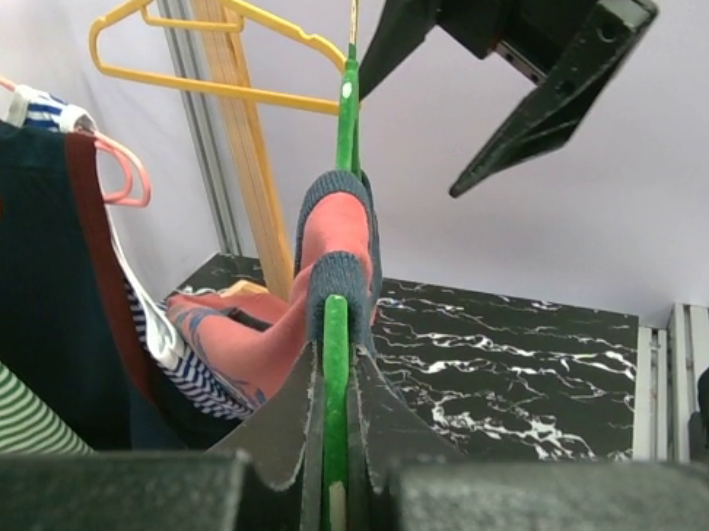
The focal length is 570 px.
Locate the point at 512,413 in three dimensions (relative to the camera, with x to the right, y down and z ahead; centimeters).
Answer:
(18.2, 17.1, 65.0)

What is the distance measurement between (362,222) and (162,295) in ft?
2.717

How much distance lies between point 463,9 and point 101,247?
268mm

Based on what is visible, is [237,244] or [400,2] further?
[237,244]

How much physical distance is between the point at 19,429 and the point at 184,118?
0.641 m

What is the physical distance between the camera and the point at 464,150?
2.582 ft

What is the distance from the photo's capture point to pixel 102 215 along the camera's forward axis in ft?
1.178

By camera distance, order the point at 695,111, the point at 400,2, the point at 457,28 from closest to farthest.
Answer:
1. the point at 400,2
2. the point at 457,28
3. the point at 695,111

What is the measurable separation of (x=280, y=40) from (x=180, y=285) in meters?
0.427

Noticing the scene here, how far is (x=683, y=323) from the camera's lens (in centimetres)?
75.6

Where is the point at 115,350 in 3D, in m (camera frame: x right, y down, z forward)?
(-0.179, 0.064, 0.421)

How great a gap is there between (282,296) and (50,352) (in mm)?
339

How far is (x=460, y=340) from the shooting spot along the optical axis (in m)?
0.769

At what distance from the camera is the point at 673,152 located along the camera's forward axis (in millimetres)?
684

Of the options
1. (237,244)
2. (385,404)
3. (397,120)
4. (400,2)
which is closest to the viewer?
(385,404)

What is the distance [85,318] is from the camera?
1.349 feet

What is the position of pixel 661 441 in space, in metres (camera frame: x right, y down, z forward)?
(0.332, 0.190, 0.607)

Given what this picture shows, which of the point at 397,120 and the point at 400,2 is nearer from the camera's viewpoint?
the point at 400,2

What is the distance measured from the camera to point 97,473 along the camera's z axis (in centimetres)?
3.3

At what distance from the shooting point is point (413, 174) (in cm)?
83.7

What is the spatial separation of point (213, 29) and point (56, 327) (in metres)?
0.328

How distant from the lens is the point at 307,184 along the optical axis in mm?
919

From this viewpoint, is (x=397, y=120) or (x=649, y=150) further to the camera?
(x=397, y=120)
